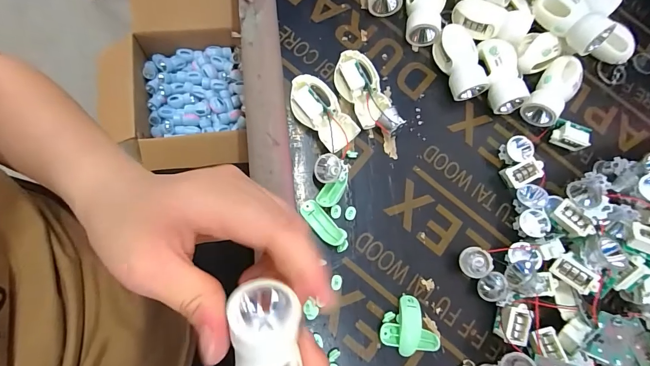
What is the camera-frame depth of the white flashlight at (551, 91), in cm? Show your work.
Opposite edges: (577, 58), (530, 124)
Real size across the view ~ 7.3 cm
Size in the image = sqrt((577 - 530)**2 + (124 - 58)**2) = 81 px
Focal length ~ 340 px
Distance = focal length * real size / size in the image = 340 * 7.3 / 81 = 30.6 cm
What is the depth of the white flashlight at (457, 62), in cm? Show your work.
Opposite edges: (444, 26), (478, 95)
Real size across the view ~ 6.9 cm
Size in the image = sqrt((478 - 444)**2 + (95 - 26)**2) = 77 px
Distance = focal length * real size / size in the image = 340 * 6.9 / 77 = 30.5 cm
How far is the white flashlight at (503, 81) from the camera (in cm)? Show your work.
Opposite edges: (496, 38), (510, 113)
Real size across the view ~ 6.8 cm
Size in the image = sqrt((510 - 496)**2 + (113 - 38)**2) = 76 px
Distance = focal length * real size / size in the image = 340 * 6.8 / 76 = 30.4 cm
